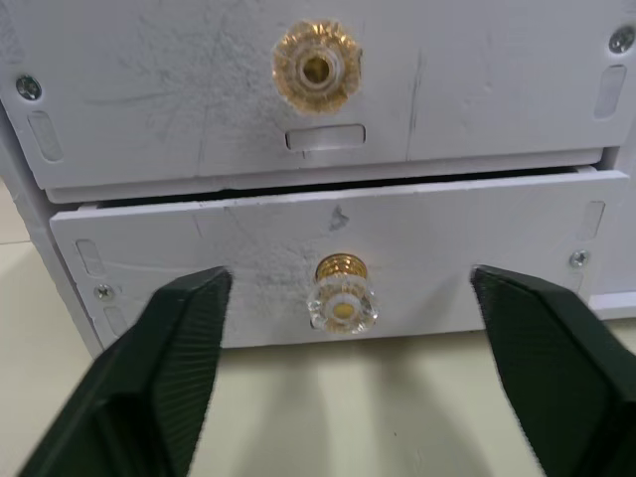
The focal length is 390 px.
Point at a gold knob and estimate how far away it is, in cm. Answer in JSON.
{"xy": [316, 57], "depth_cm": 8.2}
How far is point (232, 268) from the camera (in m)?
0.106
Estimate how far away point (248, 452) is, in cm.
10.8
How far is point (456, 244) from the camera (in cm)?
10.4
